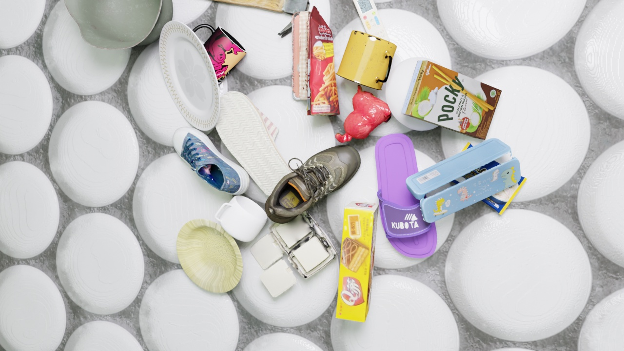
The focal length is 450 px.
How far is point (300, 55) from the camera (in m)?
0.928
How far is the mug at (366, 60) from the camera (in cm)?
89.2
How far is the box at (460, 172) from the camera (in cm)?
86.7
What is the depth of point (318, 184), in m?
0.868
